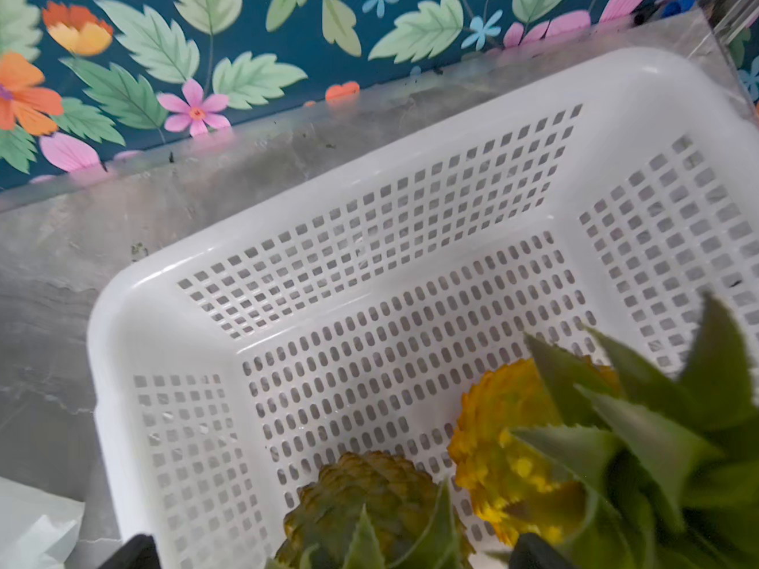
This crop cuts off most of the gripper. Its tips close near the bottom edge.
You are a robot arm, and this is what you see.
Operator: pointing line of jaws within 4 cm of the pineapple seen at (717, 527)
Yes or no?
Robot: No
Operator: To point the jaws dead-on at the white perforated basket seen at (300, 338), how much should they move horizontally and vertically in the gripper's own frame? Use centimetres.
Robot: 2.0 cm left, 4.7 cm down
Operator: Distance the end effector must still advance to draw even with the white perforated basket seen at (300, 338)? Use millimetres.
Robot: 203 mm
